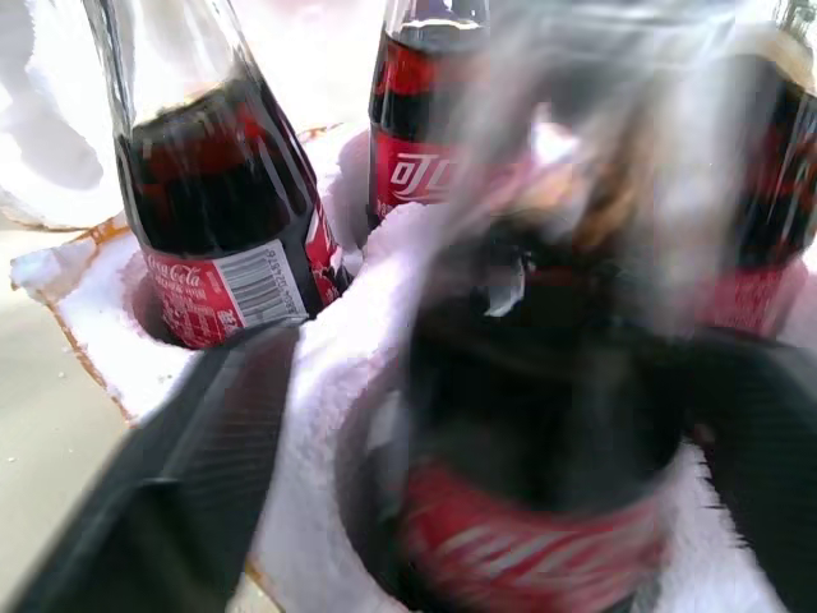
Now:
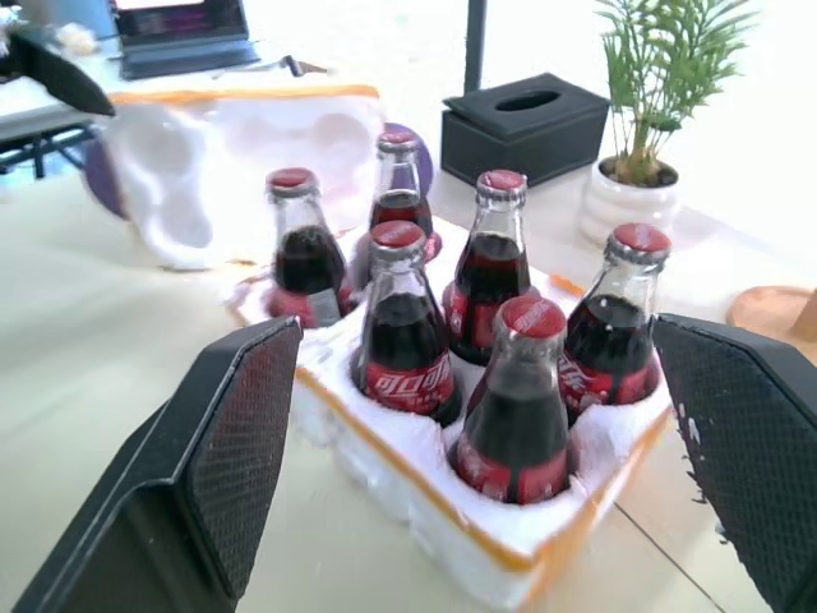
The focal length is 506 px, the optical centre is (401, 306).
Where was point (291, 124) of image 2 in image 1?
out of view
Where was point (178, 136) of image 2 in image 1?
out of view
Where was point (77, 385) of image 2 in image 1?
out of view
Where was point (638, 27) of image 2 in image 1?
out of view
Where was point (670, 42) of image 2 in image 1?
out of view
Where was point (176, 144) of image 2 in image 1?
out of view
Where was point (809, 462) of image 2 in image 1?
on the gripper
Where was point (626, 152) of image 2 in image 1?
out of view
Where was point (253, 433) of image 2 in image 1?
on the gripper
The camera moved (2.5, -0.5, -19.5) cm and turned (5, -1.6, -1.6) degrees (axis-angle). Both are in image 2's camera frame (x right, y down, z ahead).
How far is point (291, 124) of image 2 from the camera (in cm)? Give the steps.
Match in image 1: out of view, so can't triangulate
Estimated depth ≈ 44.5 cm
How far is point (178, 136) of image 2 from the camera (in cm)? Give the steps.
Match in image 1: out of view, so can't triangulate
Estimated depth ≈ 43.8 cm
